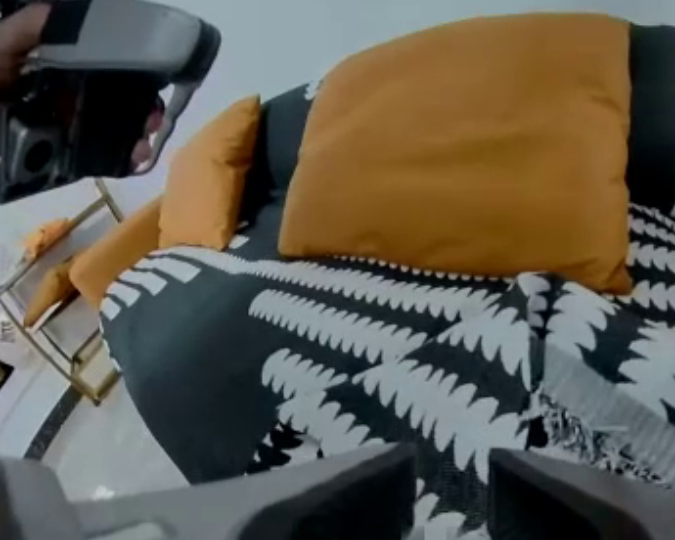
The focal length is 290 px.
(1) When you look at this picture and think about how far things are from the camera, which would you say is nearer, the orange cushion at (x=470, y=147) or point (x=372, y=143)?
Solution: The orange cushion at (x=470, y=147)
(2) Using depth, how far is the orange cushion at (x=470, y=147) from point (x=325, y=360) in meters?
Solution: Around 0.280 m
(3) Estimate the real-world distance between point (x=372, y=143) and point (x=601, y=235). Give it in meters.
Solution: Around 0.316 m
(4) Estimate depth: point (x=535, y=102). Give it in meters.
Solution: Around 0.256 m
